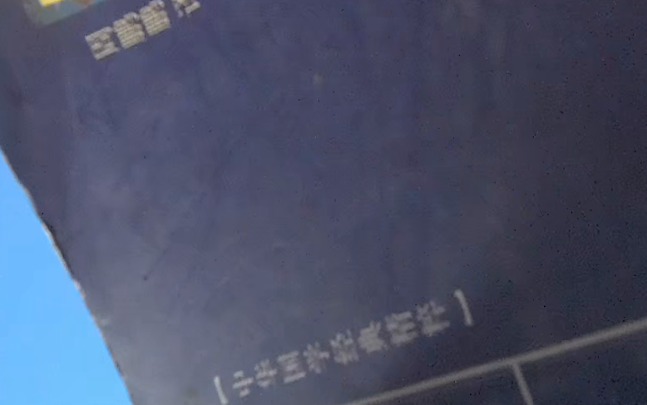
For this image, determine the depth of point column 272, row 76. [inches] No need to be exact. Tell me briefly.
The estimated depth of point column 272, row 76 from the camera is 4 inches.
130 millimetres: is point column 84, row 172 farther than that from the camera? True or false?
False
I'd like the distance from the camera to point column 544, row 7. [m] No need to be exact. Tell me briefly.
The camera sees point column 544, row 7 at a depth of 0.08 metres.
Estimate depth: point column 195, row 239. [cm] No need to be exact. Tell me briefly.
Point column 195, row 239 lies at roughly 10 centimetres from the camera.
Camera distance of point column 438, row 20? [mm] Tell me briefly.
From where the picture was taken, point column 438, row 20 is about 84 millimetres away.
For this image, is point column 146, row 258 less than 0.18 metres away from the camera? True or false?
True
